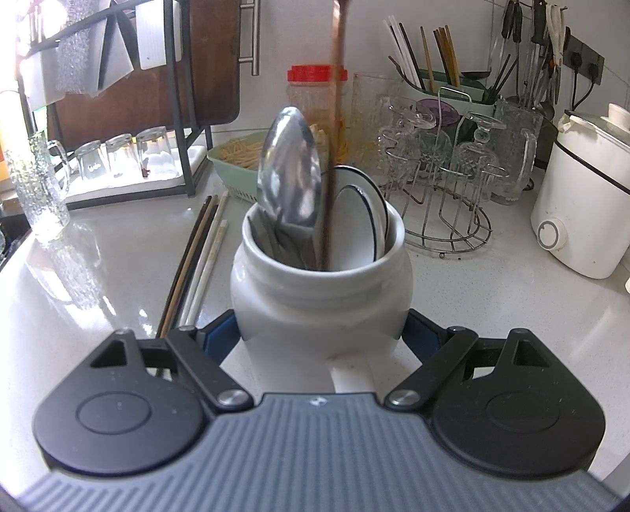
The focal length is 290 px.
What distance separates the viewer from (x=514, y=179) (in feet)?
1.077

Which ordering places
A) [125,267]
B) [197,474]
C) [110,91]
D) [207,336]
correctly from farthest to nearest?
[110,91], [125,267], [207,336], [197,474]

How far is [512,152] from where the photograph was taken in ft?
1.030

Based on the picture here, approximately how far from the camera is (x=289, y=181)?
0.306ft

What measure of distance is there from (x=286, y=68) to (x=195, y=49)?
16.1 centimetres

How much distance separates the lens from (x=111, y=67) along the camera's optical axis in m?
0.277

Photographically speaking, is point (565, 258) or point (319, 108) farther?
point (319, 108)

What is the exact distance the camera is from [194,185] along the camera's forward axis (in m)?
0.391

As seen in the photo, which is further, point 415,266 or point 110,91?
point 110,91

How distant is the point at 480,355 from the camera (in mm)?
80

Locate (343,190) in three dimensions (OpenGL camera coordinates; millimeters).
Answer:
(10, 20, -111)

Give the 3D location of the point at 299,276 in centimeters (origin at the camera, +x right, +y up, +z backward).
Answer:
(-0.5, -1.0, -8.2)

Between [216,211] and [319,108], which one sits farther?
[319,108]

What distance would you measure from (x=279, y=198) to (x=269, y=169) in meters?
0.011

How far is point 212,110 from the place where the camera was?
15.71 inches

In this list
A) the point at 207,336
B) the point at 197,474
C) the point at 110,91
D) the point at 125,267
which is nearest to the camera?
the point at 197,474

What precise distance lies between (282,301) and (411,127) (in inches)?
11.46

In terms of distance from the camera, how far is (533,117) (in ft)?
0.992

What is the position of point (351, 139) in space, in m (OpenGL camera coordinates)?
(0.055, 0.169, -0.458)

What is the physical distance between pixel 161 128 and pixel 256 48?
19.5cm

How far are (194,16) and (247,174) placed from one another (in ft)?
0.997

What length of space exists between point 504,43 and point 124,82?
0.668 meters

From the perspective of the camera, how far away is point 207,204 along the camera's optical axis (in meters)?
0.366
